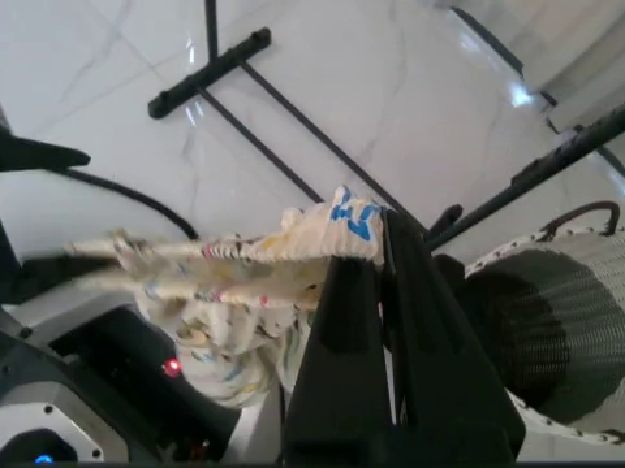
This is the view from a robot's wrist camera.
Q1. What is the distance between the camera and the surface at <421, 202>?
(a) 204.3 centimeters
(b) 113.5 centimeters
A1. (b) 113.5 centimeters

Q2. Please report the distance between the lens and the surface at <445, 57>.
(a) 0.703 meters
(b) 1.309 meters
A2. (b) 1.309 meters

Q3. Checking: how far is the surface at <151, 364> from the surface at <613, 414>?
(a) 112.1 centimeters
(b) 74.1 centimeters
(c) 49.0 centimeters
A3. (b) 74.1 centimeters

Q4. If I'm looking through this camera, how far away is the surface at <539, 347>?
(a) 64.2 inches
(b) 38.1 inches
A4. (b) 38.1 inches

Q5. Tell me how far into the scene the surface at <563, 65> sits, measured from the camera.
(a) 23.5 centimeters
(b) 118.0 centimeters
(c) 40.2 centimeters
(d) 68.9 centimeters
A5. (b) 118.0 centimeters

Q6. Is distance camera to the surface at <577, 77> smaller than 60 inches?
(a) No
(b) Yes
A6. (b) Yes

